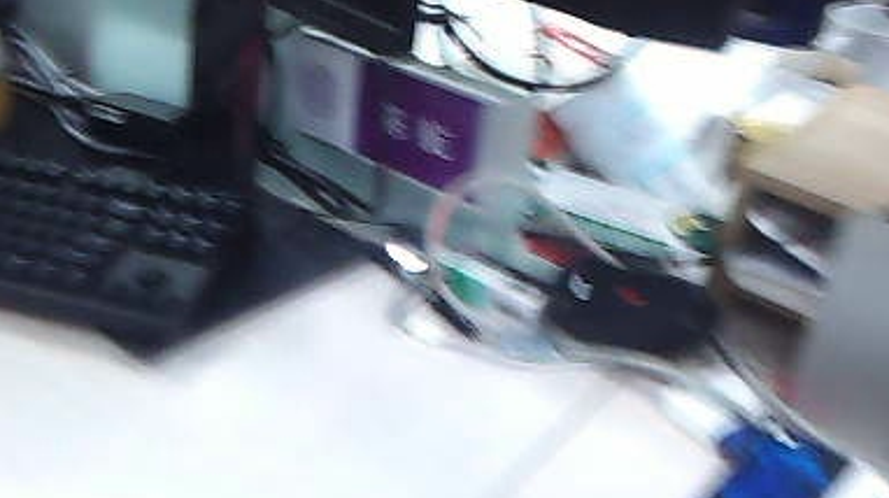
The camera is 45.0cm above the table.
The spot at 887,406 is 5.4cm above the table.
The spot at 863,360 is 7.5cm above the table.
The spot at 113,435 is 0.0cm above the table.
